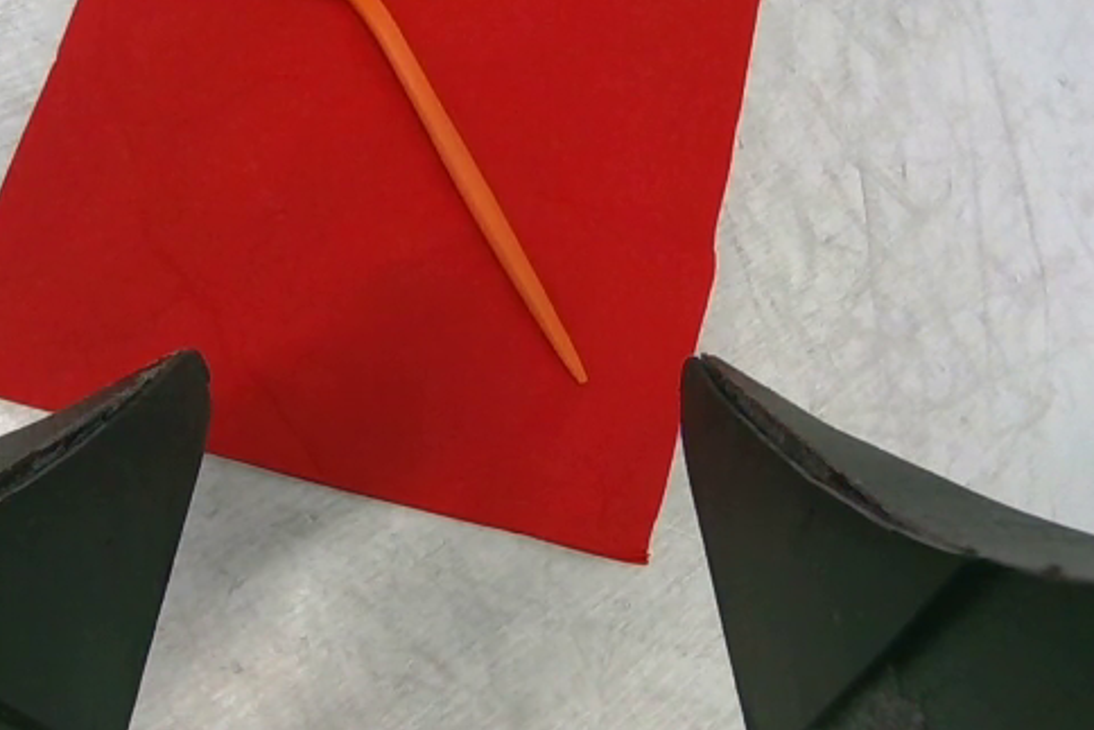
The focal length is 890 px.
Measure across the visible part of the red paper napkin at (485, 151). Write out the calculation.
True span ≈ 19.9 cm
Endpoints: (63, 38), (718, 214)
Span in the image = √((718 - 63)² + (214 - 38)²) = 678 px
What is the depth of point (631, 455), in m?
0.27
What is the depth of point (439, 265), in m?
0.25
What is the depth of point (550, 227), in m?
0.27
